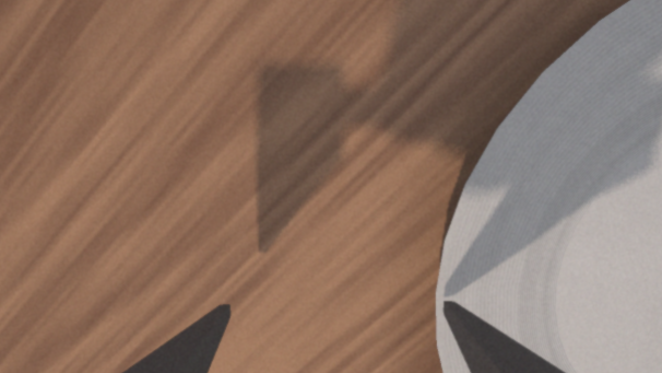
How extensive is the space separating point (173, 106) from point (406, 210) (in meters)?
0.104

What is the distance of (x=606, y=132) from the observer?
110mm

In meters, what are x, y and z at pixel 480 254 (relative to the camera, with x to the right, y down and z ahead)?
(0.056, 0.025, 0.116)

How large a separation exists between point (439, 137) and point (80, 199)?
154mm

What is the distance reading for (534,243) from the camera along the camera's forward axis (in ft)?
0.390

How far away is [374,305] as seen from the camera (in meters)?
0.137

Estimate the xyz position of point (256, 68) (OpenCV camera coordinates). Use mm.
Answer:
(-29, -46, 121)

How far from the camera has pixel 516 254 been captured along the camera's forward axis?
11.8cm

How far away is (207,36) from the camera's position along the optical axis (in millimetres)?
119

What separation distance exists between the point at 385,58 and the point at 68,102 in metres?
0.129

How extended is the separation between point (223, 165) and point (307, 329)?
8.2 centimetres

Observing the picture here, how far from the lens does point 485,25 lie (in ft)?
0.374

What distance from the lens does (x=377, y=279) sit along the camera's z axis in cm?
13.5

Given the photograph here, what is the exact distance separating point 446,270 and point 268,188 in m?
0.077

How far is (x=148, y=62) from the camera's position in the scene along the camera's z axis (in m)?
0.122

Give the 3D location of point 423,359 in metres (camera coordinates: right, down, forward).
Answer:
(0.042, 0.079, 0.141)

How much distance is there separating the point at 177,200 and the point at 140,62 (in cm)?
5.6

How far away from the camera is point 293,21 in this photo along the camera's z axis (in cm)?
11.7
